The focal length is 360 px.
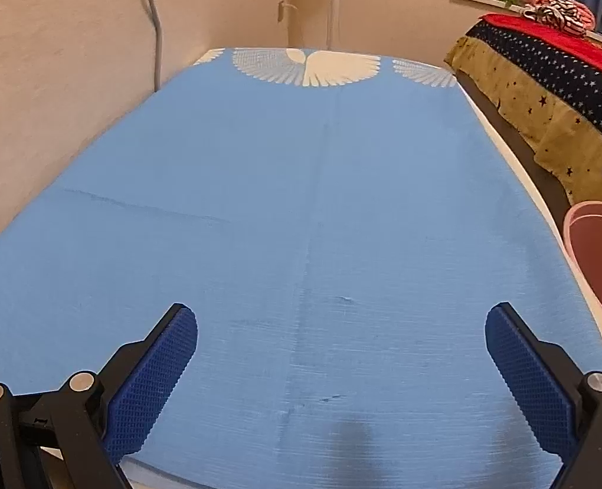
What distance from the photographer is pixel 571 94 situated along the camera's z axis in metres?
0.49

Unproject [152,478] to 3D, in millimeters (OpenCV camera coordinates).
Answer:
(-70, 108, 132)

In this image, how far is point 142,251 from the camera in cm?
24.0

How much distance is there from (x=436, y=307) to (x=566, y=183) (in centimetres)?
52.8

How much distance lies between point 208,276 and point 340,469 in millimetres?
140

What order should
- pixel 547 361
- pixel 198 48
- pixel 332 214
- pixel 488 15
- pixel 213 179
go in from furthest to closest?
pixel 488 15, pixel 198 48, pixel 213 179, pixel 332 214, pixel 547 361

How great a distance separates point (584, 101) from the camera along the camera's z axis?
1.503ft

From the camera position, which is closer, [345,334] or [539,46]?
[345,334]

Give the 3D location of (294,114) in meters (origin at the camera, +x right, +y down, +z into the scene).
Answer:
(-0.010, -0.157, 0.421)

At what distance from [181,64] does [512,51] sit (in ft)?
2.63

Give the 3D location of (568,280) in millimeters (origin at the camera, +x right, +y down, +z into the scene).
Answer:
(183, 30, 202)

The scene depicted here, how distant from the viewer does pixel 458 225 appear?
268mm

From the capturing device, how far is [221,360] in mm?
185

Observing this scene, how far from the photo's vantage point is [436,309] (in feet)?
0.68

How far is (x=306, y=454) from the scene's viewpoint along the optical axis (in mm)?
147

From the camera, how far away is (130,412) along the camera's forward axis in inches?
2.82

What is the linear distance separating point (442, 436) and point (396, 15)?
1690 mm

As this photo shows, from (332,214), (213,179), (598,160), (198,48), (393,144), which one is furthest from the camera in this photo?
(198,48)

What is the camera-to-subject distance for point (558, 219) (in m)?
0.55

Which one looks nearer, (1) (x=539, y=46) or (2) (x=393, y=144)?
(2) (x=393, y=144)

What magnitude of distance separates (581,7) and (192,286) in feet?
7.06

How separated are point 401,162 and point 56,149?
346 millimetres

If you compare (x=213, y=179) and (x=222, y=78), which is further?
(x=222, y=78)
